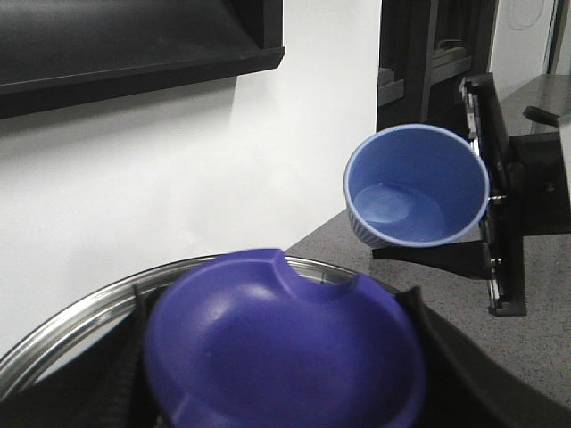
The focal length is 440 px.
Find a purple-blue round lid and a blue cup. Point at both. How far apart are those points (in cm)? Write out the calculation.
Purple-blue round lid: pixel (254, 345), depth ≈ 9.4 cm
Blue cup: pixel (417, 185), depth ≈ 31.6 cm
Offset in the image plane ≈ 10.8 cm
Depth offset = 31.6 - 9.4 = 22.2 cm
Straight-line distance = √(offset in the image plane² + depth offset²) = √(10.8² + 22.2²) = 24.7 cm
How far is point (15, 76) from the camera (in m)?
0.297
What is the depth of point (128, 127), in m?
0.442
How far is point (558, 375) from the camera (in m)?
0.466
